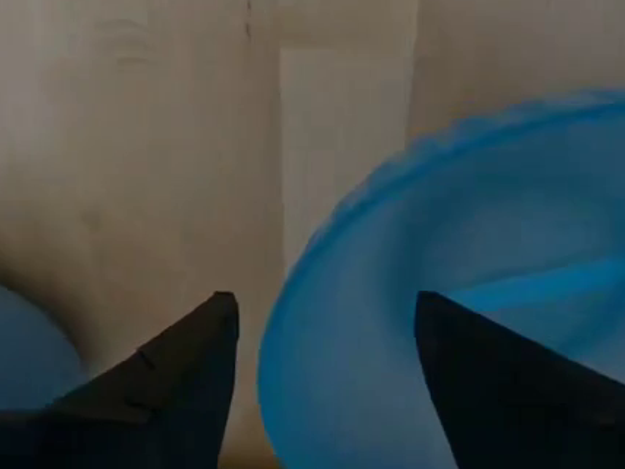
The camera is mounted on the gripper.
Between the point at (571, 174) and the blue bowl located at (551, 227), the distance is 2.1 centimetres.
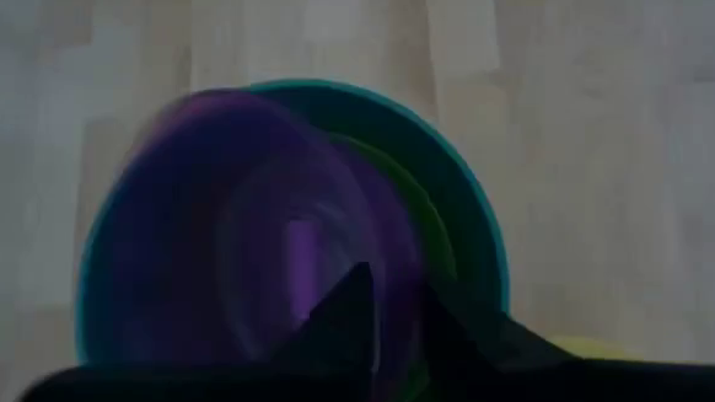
Between the magenta bowl located at (240, 234) and the point at (581, 162), the distance is 20.6 centimetres.
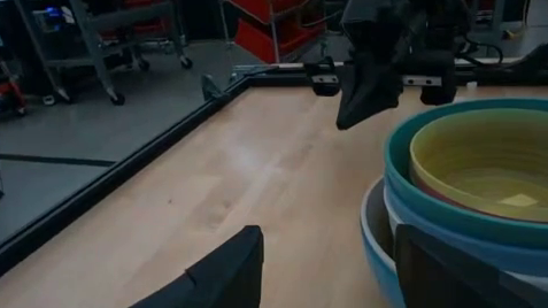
Between the point at (209, 293) and the point at (376, 293), the distance is 23.8 centimetres.
